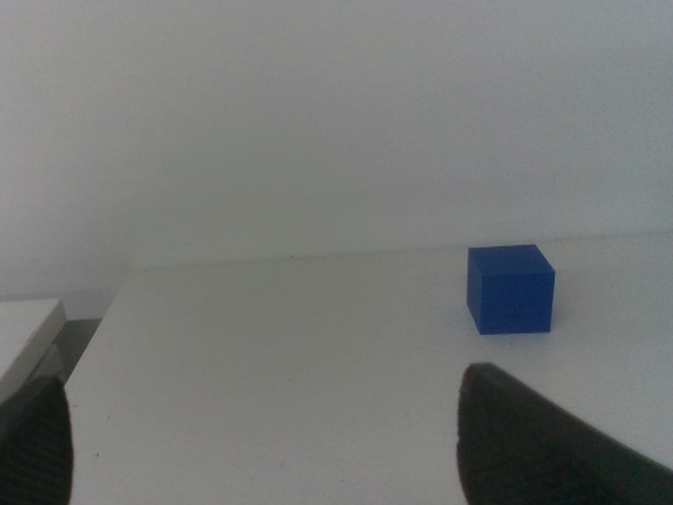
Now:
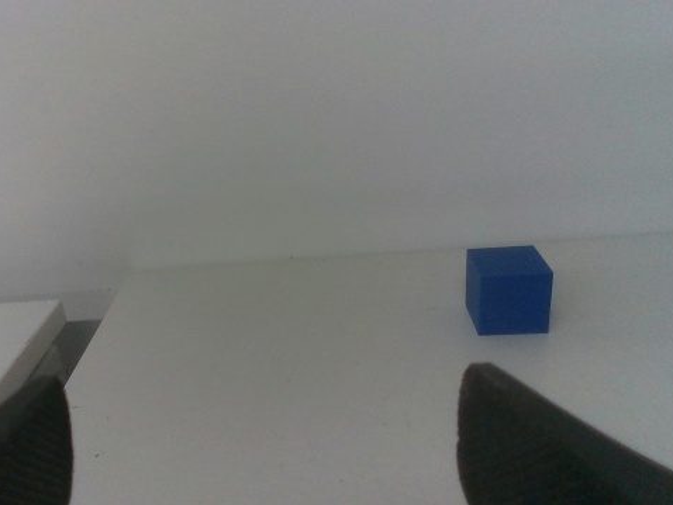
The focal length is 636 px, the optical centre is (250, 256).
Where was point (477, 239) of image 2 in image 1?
[480, 238]
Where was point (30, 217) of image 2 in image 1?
[30, 216]
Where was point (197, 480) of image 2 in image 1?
[197, 480]
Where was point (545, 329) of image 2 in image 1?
[547, 329]
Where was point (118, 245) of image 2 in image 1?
[119, 244]
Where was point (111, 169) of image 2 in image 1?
[111, 168]
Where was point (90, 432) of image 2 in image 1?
[90, 432]
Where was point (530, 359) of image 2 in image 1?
[531, 358]
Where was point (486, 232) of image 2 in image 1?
[487, 231]
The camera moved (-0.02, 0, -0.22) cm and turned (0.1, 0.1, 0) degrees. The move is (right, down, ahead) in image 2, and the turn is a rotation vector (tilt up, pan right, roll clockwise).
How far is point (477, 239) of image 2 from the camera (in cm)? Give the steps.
In image 1: (480, 238)
Lens distortion: small
Corrected for the turn = (480, 238) rotated by (-0.1, -0.1, 0) degrees = (479, 239)
Parallax in x = 479 − 477 = 2 px, too small to triangulate
Estimated depth ≈ 62.5 cm
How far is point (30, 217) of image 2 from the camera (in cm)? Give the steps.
In image 1: (30, 216)
Lens distortion: small
Corrected for the turn = (30, 216) rotated by (-0.1, -0.1, 0) degrees = (29, 217)
Parallax in x = 29 − 30 = -1 px, too small to triangulate
Estimated depth ≈ 65.4 cm
